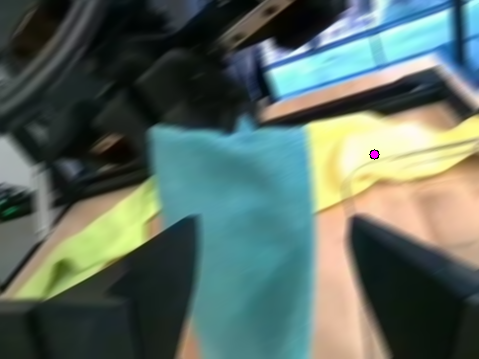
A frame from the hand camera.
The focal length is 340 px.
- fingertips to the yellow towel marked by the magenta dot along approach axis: 33.6 centimeters
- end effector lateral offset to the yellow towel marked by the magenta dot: 16.3 centimeters right
